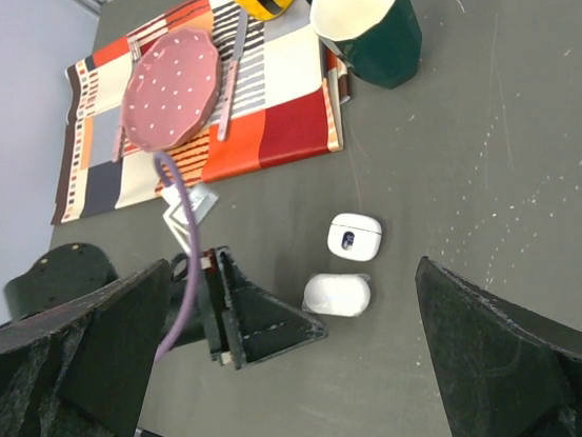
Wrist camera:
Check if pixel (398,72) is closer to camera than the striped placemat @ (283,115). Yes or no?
Yes

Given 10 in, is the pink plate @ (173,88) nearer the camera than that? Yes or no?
No

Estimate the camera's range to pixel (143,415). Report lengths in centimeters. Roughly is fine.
Approx. 53 cm

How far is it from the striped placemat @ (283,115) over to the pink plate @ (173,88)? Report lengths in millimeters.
Approx. 214 mm

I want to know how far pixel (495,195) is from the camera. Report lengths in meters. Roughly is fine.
Approx. 0.36 m

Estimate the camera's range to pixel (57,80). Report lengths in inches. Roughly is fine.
Approx. 31 in

